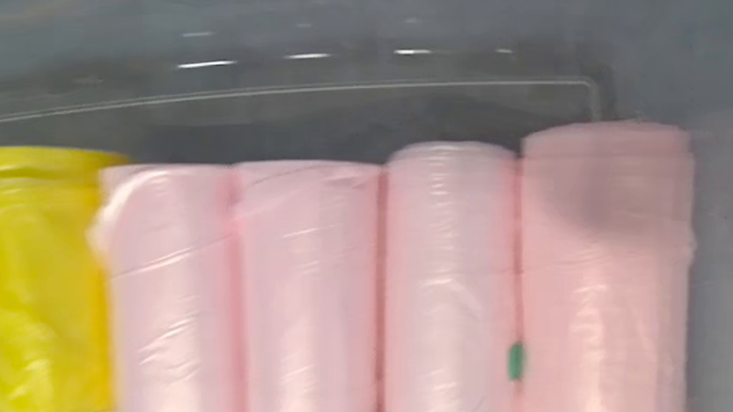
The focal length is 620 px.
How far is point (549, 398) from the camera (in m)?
0.170
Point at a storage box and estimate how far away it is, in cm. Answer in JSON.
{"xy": [318, 5], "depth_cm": 21.5}
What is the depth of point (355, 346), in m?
0.172
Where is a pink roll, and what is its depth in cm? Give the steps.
Position in the image: (306, 206)
Edges: (247, 386), (377, 386)
Span in the image = 377 − 247 = 130 px
Physical span ≈ 3.7 cm
Distance = focal length × physical span ÷ span in the image = 620 × 3.7 ÷ 130 = 17.6 cm
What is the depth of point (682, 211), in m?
0.161
